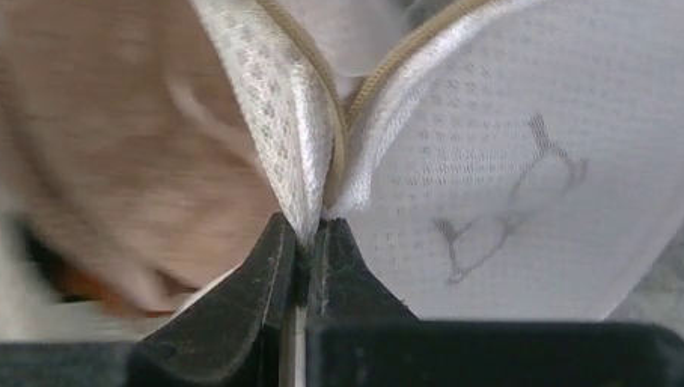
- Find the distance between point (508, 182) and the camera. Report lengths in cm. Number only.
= 17.3
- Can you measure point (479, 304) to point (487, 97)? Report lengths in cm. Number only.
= 6.4
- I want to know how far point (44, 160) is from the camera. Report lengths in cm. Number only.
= 18.7
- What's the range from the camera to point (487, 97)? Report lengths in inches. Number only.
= 6.2
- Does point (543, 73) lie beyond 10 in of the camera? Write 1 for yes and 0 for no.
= 0
